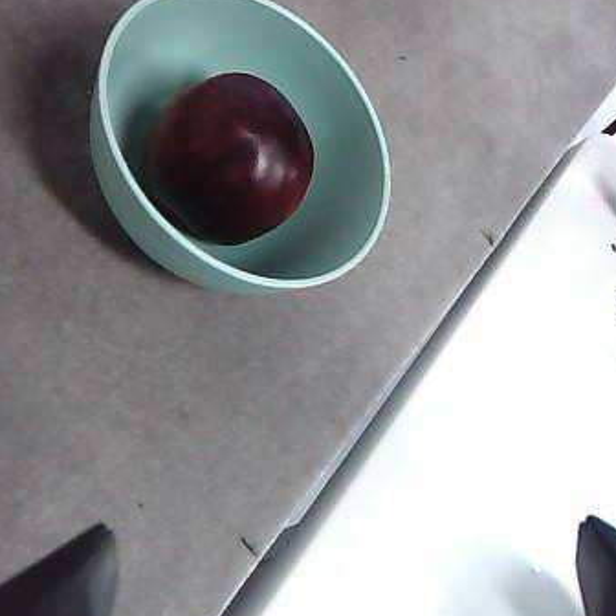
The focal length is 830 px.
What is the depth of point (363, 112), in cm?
34.3
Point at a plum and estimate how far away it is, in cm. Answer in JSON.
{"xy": [230, 158], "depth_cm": 29.7}
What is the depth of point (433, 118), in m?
0.45
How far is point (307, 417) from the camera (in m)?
0.35
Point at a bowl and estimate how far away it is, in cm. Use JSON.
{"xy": [356, 215], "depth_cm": 33.3}
